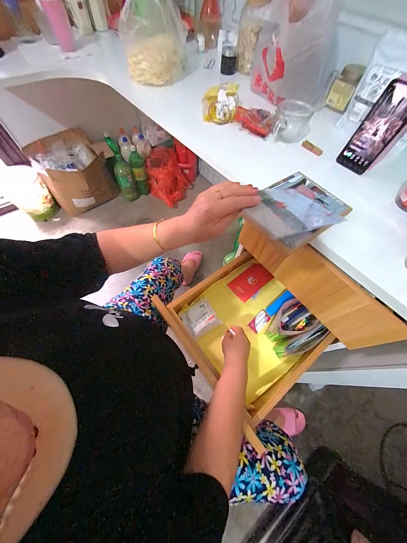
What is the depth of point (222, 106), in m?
0.568
